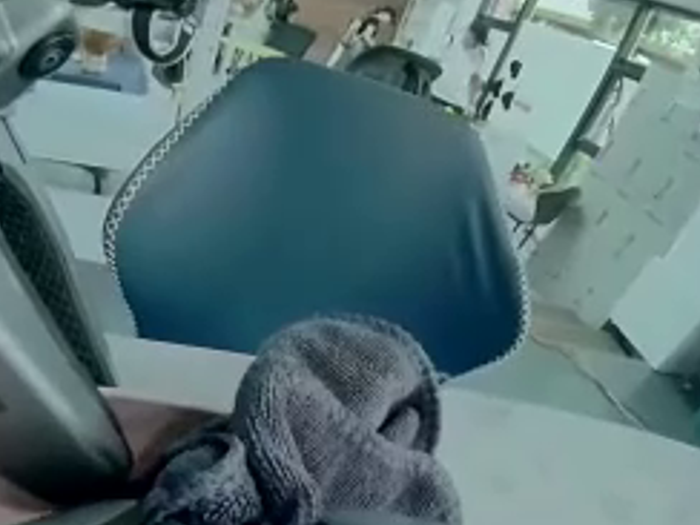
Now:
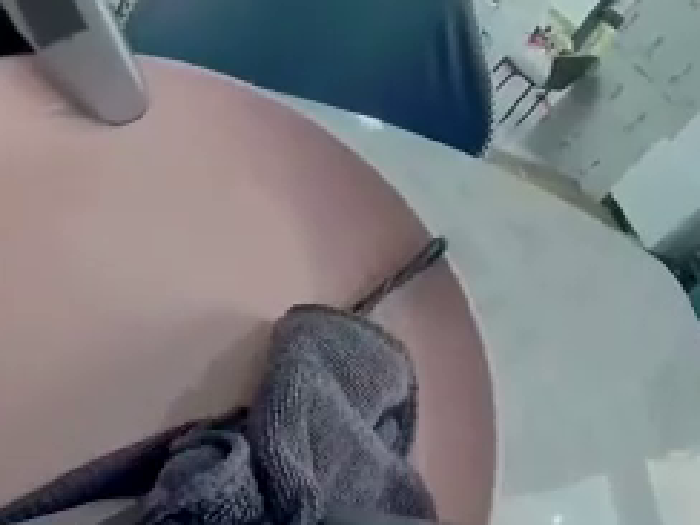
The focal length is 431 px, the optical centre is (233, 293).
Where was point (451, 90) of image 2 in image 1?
[479, 286]
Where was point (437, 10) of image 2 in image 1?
[457, 194]
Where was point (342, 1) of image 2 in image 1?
[357, 192]
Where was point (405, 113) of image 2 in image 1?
[434, 319]
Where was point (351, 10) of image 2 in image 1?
[366, 201]
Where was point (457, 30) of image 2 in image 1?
[479, 214]
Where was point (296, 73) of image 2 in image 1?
[308, 273]
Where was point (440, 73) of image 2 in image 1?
[463, 262]
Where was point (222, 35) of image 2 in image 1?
[225, 235]
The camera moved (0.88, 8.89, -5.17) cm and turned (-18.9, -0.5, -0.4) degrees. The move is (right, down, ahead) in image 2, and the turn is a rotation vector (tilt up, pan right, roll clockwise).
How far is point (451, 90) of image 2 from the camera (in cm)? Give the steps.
Same point in image 1: (479, 286)
Lens distortion: too large to triangulate
Depth ≈ 45.1 cm
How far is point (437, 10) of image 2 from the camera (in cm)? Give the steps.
Same point in image 1: (457, 194)
Lens distortion: too large to triangulate
Depth ≈ 41.5 cm
